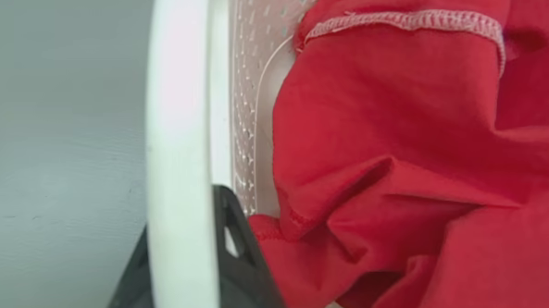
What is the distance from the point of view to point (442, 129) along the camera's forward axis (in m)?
0.172

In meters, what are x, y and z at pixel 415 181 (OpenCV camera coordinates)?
(0.048, 0.010, 0.167)

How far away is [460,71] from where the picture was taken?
16.6 centimetres

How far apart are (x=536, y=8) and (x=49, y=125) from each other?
264 millimetres

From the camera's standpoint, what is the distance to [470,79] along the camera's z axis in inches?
6.50

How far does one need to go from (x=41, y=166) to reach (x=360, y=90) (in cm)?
21.1

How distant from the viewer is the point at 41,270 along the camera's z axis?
0.884ft

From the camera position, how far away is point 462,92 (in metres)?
0.166

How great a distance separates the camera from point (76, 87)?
28.1 centimetres

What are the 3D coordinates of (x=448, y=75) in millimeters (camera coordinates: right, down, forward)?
(58, -26, 168)

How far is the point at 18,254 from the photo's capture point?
27.3 cm

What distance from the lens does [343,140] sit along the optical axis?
183 mm

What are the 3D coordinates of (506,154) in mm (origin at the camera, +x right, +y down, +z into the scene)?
(77, 0, 166)

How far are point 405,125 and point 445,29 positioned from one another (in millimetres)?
35

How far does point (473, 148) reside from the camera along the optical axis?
0.169 meters
